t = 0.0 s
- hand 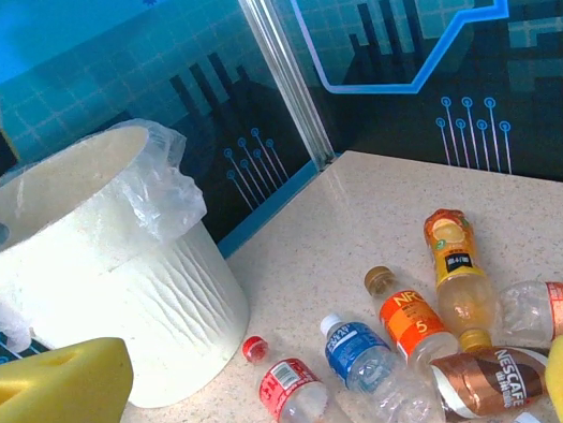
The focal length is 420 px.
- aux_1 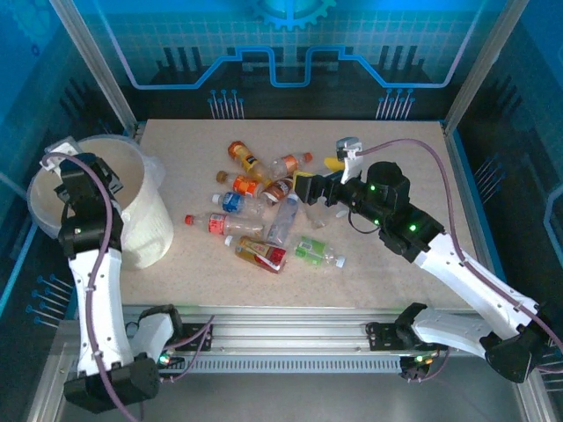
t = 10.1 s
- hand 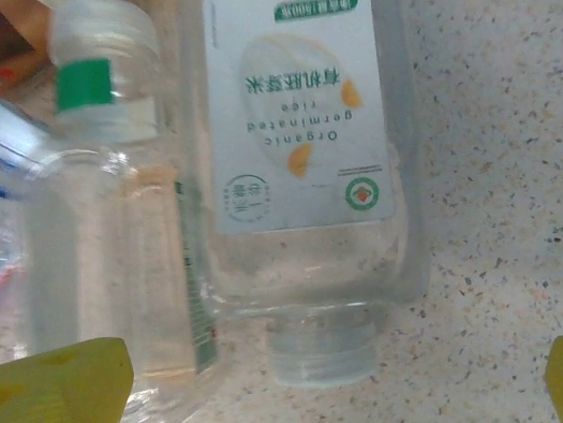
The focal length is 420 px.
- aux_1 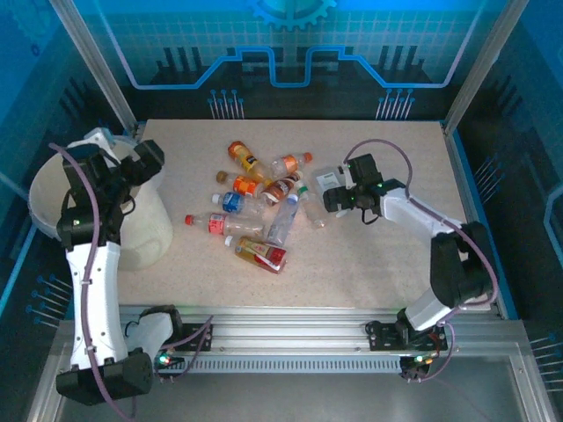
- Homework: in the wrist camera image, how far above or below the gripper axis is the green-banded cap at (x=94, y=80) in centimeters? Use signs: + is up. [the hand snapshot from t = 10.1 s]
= 4.4
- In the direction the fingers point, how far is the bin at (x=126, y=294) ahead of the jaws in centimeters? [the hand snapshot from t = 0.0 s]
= 28.6
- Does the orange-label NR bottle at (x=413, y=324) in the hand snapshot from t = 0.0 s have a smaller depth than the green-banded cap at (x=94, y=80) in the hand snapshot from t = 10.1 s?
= no
